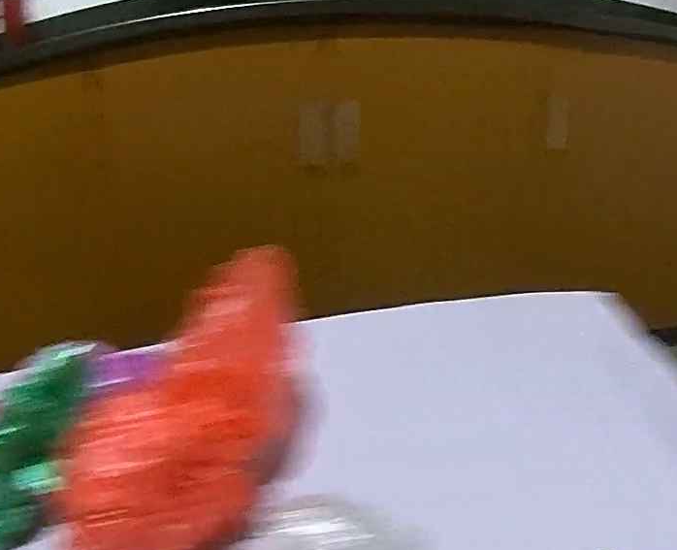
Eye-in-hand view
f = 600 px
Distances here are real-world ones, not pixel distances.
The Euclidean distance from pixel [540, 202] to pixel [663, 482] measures 91.0 cm.
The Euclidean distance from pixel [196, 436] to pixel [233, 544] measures 5.7 cm.
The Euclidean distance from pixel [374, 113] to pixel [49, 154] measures 54.2 cm.
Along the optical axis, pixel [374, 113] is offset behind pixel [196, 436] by 77.3 cm.
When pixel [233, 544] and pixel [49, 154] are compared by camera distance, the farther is pixel [49, 154].
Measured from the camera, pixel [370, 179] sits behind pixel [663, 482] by 79.0 cm.
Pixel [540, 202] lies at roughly 108.2 cm from the camera.
